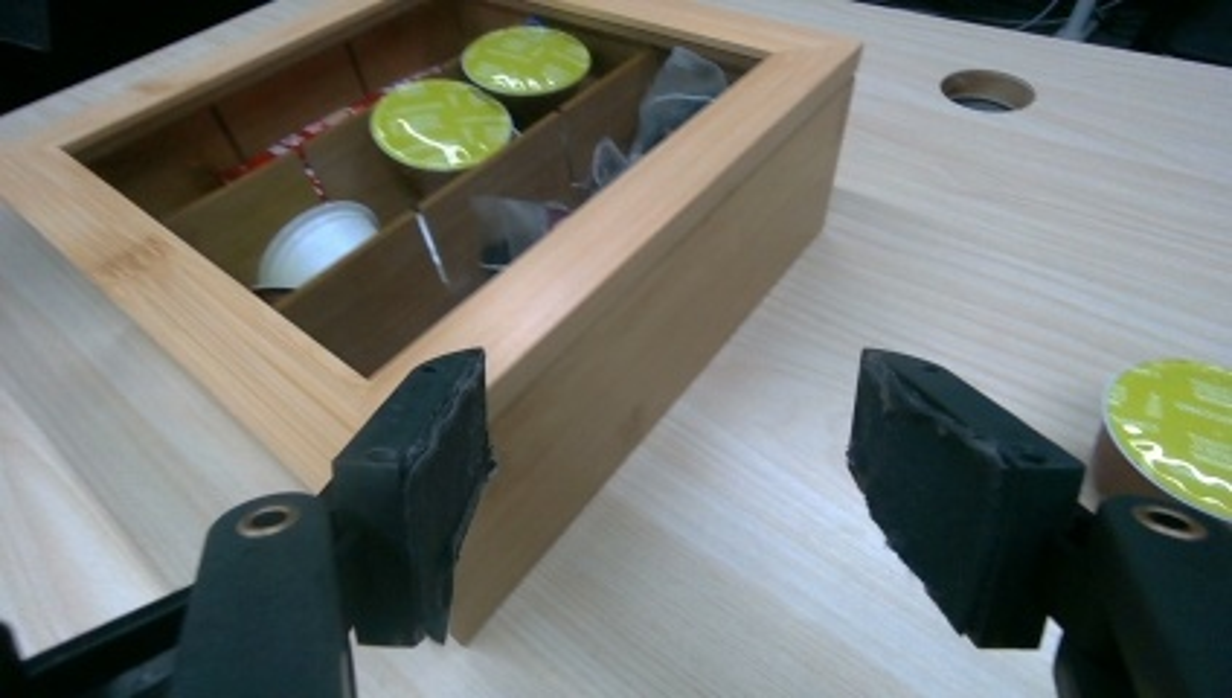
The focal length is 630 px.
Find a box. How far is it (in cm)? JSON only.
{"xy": [152, 184], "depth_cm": 25.8}
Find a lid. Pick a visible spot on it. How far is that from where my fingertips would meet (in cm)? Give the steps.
Where the fingertips would meet: pixel (664, 385), depth ≈ 11.2 cm
Lid: pixel (437, 123), depth ≈ 24.4 cm
Forward = object depth - fingertip depth = 24.4 - 11.2 = 13.2 cm
Right of the fingertips ≈ -7.8 cm
Down from the fingertips ≈ -9.3 cm
Total distance = √(forward² + right² + down²) = √(13.2² + (-7.8)² + (-9.3)²) = 17.9 cm
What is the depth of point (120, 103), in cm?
24.3
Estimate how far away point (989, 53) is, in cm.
39.1
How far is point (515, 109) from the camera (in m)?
0.26
